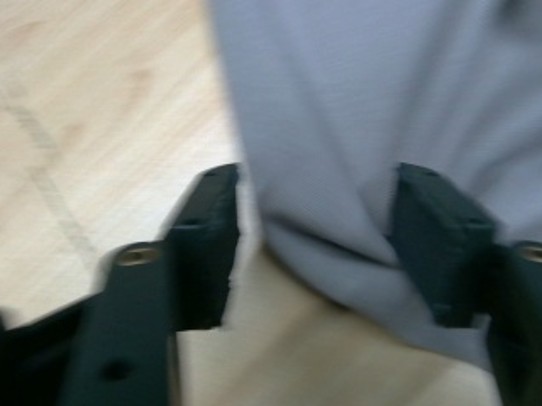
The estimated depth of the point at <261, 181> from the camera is 4 in.
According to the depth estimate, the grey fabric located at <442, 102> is 4 in from the camera.
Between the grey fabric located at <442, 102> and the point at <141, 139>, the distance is 4 in.
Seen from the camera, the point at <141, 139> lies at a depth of 6 in.
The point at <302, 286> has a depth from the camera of 4 in.
